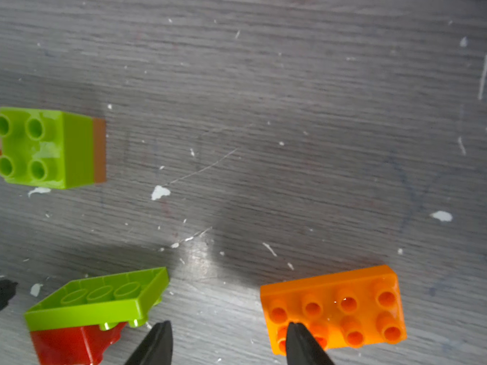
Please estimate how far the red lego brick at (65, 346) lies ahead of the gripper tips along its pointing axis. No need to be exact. 1 cm
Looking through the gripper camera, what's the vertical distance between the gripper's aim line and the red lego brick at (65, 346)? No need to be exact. 2 cm down
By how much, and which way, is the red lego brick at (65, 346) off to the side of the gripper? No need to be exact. 8 cm left
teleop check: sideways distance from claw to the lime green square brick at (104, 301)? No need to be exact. 6 cm left
